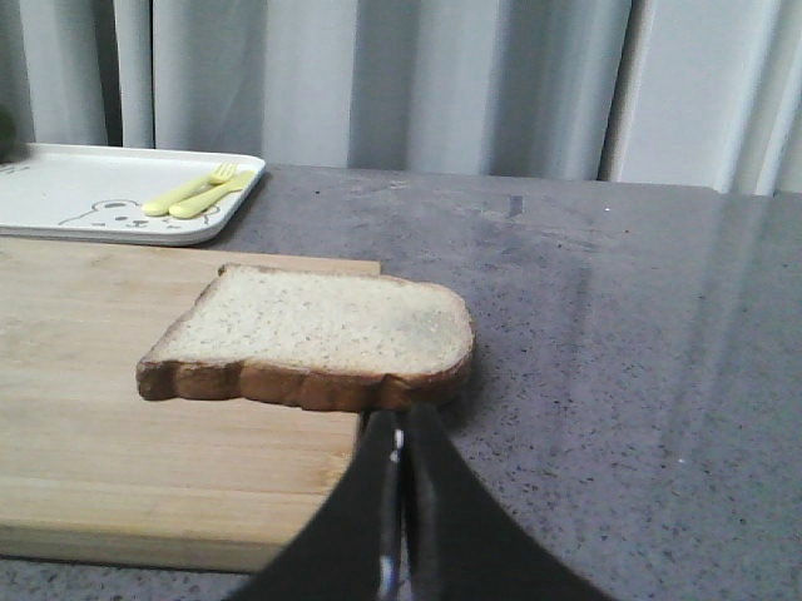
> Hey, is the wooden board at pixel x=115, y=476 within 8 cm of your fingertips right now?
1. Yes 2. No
2
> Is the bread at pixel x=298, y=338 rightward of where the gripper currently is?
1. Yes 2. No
2
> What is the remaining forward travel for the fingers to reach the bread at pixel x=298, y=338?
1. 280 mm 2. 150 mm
2
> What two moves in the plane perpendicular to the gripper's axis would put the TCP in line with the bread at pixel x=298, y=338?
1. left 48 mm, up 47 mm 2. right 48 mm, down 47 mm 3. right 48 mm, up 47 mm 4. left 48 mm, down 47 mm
4
